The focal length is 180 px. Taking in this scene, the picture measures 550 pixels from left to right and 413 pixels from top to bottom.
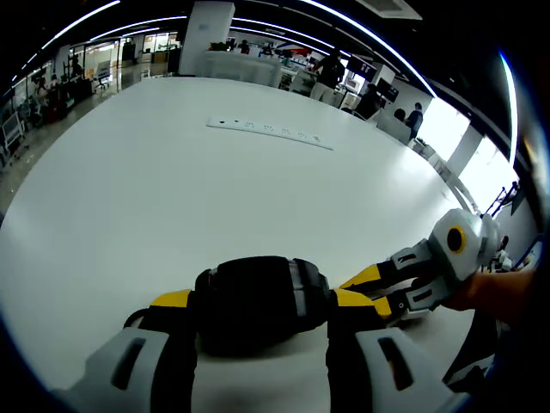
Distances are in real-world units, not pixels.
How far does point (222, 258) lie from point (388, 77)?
6.89 m

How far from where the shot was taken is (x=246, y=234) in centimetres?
19.1

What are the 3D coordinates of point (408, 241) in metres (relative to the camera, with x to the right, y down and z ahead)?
(0.266, 0.061, 0.269)

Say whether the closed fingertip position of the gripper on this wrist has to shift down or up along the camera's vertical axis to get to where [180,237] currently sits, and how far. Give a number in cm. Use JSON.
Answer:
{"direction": "up", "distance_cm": 3.0}

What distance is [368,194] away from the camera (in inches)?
12.77

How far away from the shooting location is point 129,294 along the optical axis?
112 millimetres

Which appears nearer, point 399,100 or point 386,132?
point 386,132

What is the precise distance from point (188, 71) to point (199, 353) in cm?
479.6

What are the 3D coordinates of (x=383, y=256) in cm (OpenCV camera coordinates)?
(16.9, 7.0, 22.4)

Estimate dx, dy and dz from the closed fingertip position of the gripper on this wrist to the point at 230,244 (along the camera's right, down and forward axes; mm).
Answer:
(-43, -23, 62)

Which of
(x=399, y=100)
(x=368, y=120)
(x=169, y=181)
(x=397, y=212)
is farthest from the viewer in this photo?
(x=399, y=100)

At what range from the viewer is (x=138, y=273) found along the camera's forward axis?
0.419ft

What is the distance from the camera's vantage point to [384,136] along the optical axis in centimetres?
87.7

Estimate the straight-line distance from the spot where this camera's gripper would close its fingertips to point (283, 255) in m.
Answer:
0.07

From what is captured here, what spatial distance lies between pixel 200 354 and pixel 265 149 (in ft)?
1.03

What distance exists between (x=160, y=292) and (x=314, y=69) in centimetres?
328.9

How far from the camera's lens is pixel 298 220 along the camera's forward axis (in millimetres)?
224

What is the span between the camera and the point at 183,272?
0.475 ft

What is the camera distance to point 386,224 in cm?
27.8

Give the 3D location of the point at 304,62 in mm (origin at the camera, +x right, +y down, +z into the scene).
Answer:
(1037, -4350, 4001)

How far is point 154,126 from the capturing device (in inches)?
11.19

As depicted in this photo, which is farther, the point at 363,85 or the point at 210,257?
the point at 363,85

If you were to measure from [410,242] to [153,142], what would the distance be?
19.89 inches

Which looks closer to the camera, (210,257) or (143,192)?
(210,257)

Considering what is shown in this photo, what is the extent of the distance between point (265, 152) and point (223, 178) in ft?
0.34

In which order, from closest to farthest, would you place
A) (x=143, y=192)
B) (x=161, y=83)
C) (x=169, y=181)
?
(x=143, y=192) → (x=169, y=181) → (x=161, y=83)

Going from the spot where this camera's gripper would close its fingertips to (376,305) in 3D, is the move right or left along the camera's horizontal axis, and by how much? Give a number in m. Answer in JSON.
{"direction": "right", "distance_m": 0.100}
